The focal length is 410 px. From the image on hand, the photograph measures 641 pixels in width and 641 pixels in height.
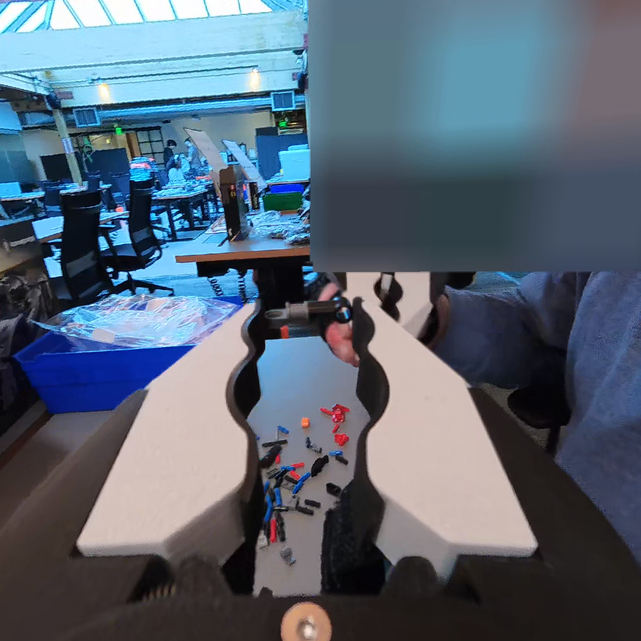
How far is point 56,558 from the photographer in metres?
0.057

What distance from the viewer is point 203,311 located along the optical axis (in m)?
0.649

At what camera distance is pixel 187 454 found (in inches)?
2.95

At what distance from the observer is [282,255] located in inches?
68.30

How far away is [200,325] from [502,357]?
414 millimetres

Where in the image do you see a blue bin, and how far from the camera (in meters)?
(96, 368), 0.552 meters

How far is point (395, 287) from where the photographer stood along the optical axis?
29.0cm

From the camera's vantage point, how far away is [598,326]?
0.349m

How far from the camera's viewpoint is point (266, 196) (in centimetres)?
290.9

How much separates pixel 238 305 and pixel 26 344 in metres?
0.329

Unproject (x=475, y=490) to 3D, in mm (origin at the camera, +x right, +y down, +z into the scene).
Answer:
(27, 29, 69)

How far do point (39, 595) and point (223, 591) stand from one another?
2.5 cm

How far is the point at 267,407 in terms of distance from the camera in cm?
57.4

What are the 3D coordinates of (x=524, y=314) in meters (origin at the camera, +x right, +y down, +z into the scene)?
(0.235, -0.005, 0.482)
